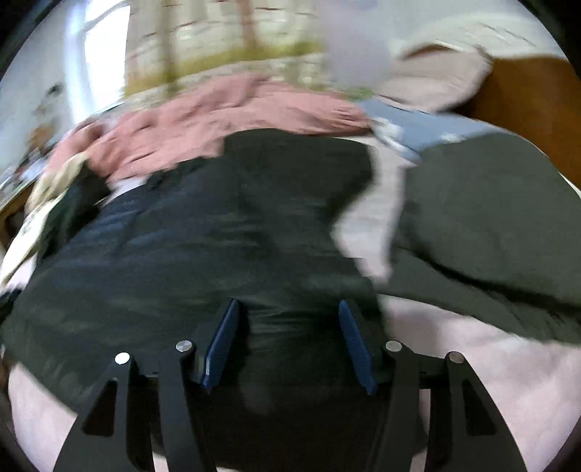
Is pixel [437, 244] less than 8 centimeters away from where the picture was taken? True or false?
false
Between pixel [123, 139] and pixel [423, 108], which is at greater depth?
pixel [123, 139]
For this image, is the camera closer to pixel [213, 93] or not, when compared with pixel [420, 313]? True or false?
false
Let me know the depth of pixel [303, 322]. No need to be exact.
~12 centimeters
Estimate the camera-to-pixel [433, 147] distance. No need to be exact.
~25 centimeters
